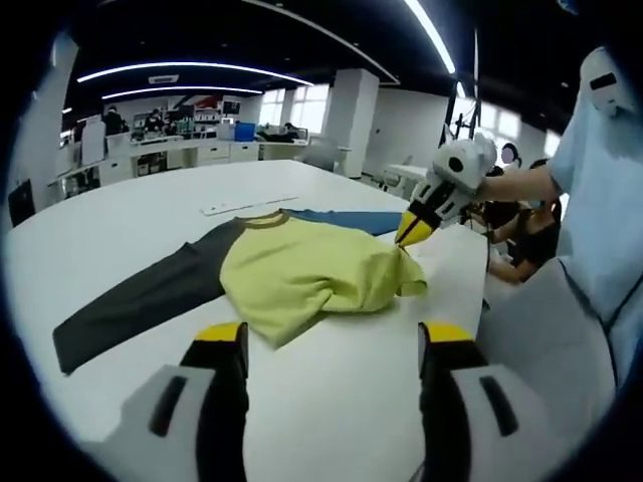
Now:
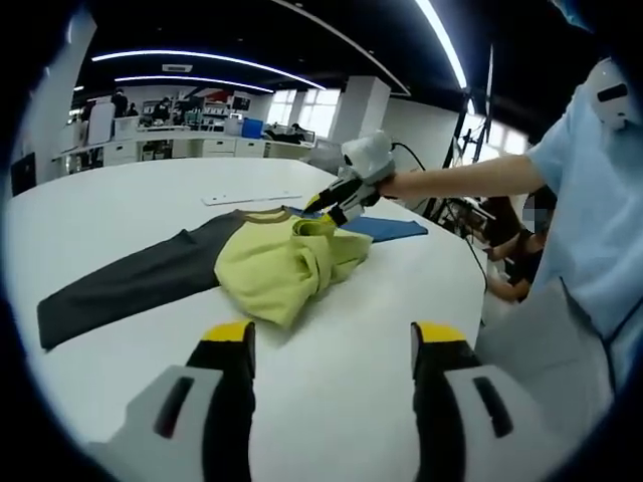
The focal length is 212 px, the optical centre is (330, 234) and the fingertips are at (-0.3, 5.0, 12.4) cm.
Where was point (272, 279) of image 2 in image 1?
[276, 284]
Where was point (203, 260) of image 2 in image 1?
[208, 271]
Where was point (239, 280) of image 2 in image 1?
[244, 287]
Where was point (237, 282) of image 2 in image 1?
[242, 289]
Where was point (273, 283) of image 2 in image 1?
[277, 288]
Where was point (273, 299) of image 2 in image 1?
[279, 304]
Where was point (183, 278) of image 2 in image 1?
[190, 290]
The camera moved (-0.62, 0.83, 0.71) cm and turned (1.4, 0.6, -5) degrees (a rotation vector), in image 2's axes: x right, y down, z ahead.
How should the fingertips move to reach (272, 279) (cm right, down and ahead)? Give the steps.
In image 1: (276, 284)
Lens distortion: small
Without the rotation = (276, 284) rotated by (-1.4, -0.6, 5) degrees = (269, 285)
Parallax in y = 285 - 279 = 6 px, too small to triangulate
Depth ≈ 26.3 cm
Right of the camera ≈ -7.5 cm
Down from the camera ≈ 5.8 cm
Offset = (right, down, depth) - fingertips = (-7.5, 5.8, 26.3) - (-0.3, 5.0, 12.4) = (-7.2, 0.8, 13.9) cm
Would closing now pinch that exact spot? no
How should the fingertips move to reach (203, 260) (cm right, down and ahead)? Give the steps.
In image 1: (208, 271)
Lens distortion: too large to triangulate
Depth ≈ 26.6 cm
Right of the camera ≈ -18.4 cm
Down from the camera ≈ 3.7 cm
Offset = (right, down, depth) - fingertips = (-18.4, 3.7, 26.6) - (-0.3, 5.0, 12.4) = (-18.1, -1.3, 14.2) cm
Would closing now pinch that exact spot? no
